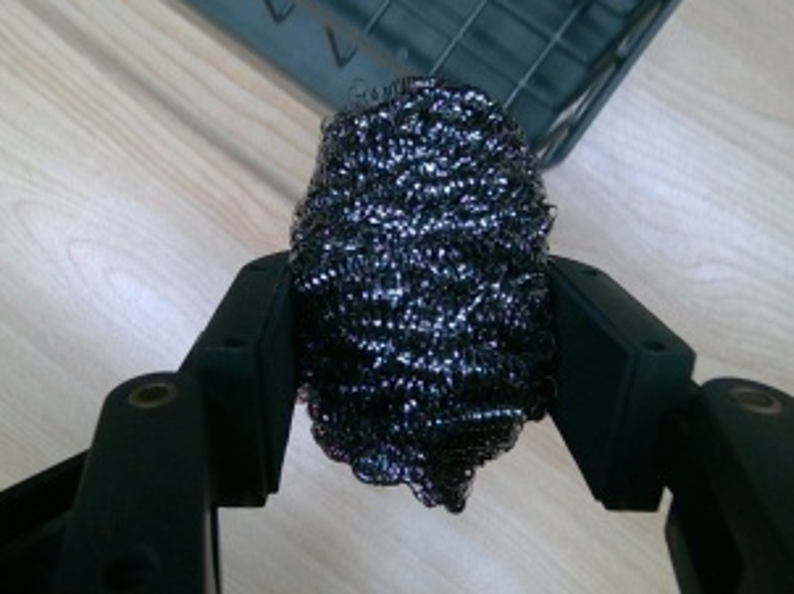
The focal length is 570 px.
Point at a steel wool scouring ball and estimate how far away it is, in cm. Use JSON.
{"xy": [421, 219], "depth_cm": 7.9}
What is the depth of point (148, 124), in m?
0.247
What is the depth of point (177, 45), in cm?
24.6
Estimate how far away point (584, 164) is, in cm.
23.7
